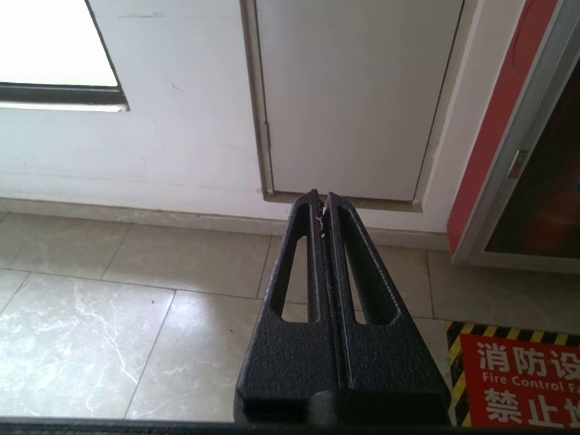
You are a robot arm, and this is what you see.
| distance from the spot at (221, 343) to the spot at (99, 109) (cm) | 85 |
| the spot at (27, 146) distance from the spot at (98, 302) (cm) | 63 |
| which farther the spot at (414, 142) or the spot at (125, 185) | spot at (125, 185) |
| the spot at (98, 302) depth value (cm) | 139 |
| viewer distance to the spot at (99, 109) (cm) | 127 |
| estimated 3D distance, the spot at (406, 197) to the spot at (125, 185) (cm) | 104 |
